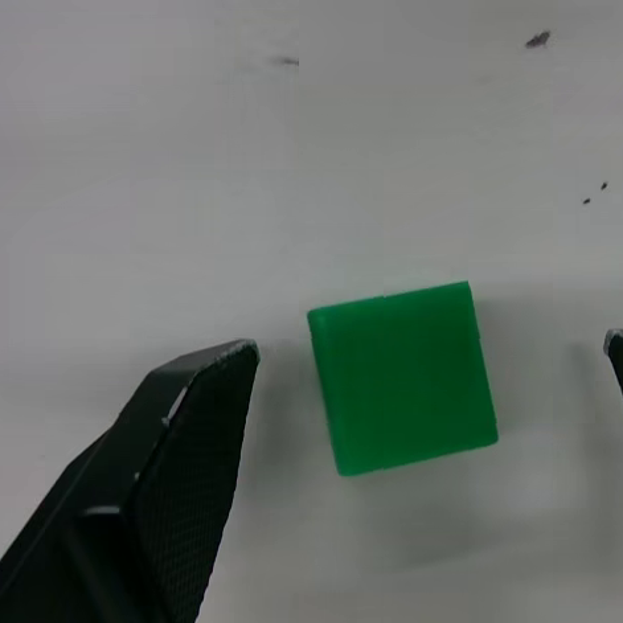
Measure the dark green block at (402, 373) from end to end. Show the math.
Actual size ≈ 2.8 cm
Endpoints: (387, 296), (419, 460)
Apparent size = sqrt((419 - 387)^2 + (460 - 296)^2) = 167 px
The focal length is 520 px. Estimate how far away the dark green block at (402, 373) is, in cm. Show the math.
Distance from the camera = focal length * actual size / apparent size = 520 * 2.8 / 167 = 8.7 cm
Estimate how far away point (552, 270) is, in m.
0.116
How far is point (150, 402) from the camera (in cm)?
6.7
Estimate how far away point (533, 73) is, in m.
0.123
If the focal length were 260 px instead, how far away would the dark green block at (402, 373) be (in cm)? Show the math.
Distance from the camera = focal length * actual size / apparent size = 260 * 2.8 / 167 = 4.4 cm
